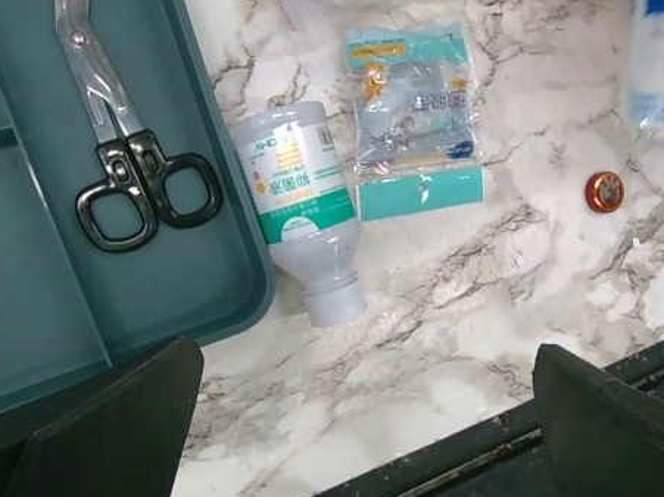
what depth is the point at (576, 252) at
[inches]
13.8
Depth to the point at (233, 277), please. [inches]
11.3
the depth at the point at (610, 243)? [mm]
358
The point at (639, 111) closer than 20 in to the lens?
yes
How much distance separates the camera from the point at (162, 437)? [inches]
5.0
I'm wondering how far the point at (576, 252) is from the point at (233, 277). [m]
0.211
